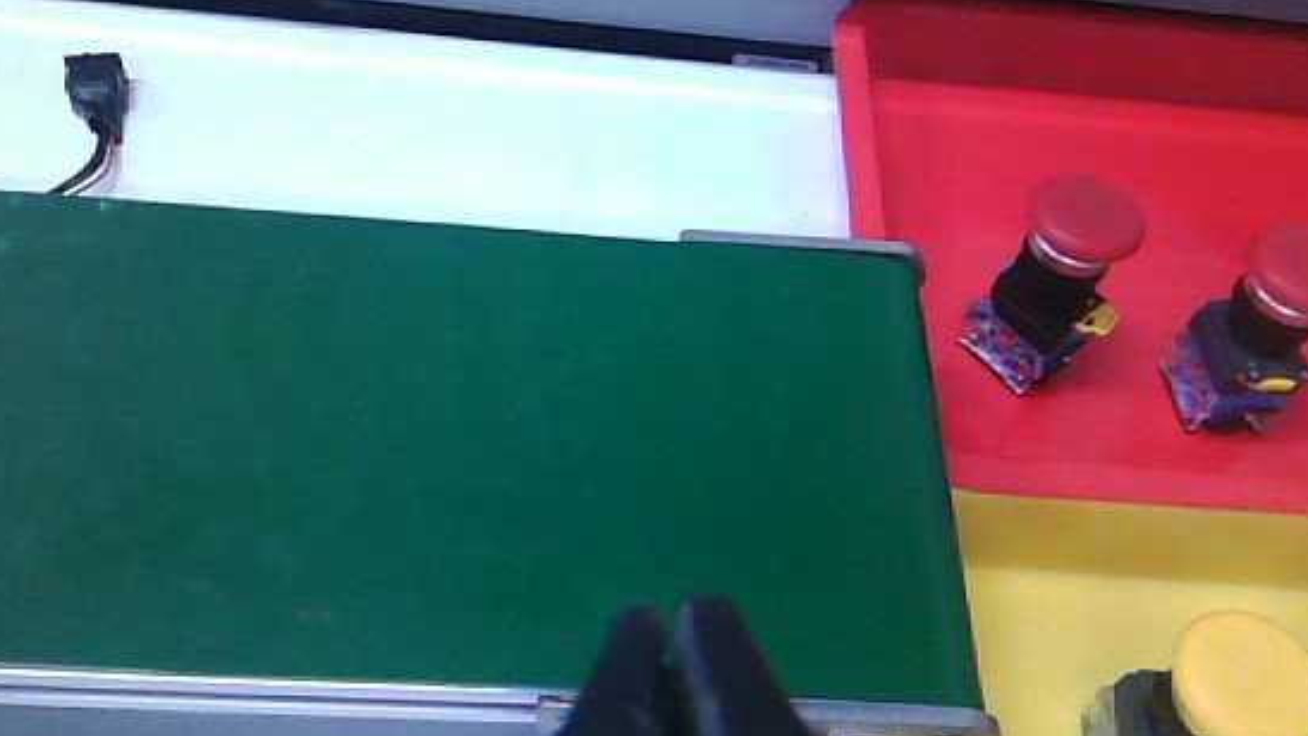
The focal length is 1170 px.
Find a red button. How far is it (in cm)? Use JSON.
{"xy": [1086, 216], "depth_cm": 37.8}
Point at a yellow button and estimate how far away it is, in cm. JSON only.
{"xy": [1251, 689], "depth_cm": 28.7}
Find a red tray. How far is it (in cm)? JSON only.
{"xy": [1235, 127], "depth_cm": 52.5}
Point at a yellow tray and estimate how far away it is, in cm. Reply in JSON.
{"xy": [1086, 586], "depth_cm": 38.3}
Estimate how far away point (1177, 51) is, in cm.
50.6
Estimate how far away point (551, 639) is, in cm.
28.7
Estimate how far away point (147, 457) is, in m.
0.304
